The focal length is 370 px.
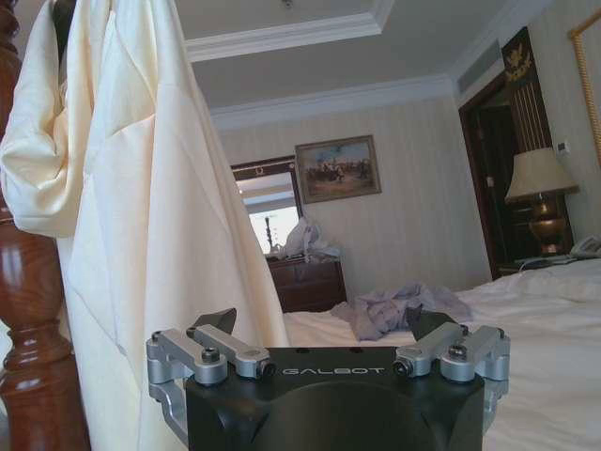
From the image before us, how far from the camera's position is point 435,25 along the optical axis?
9.511 ft

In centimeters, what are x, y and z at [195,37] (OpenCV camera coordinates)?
(-77.8, -141.1, 267.7)

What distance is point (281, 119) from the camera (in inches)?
147.48

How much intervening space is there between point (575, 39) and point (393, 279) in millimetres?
2320

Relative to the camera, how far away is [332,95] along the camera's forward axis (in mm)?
3770

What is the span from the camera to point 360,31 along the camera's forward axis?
9.237ft

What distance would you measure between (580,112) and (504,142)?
1.25 metres

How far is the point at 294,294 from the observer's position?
10.428ft

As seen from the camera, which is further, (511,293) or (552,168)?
(552,168)

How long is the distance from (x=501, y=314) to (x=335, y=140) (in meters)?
2.82

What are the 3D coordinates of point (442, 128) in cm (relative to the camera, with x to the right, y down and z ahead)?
(144.0, -105.3, 378.9)

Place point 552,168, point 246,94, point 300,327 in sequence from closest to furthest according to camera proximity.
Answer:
point 300,327 < point 552,168 < point 246,94

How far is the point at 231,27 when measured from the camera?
2643 mm

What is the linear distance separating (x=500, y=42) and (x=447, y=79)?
34.07 inches

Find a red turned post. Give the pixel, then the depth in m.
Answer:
[28, 310], 0.458 m

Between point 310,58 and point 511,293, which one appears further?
point 310,58

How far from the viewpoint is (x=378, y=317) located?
3.892 feet

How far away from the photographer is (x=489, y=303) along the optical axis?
1.41 meters
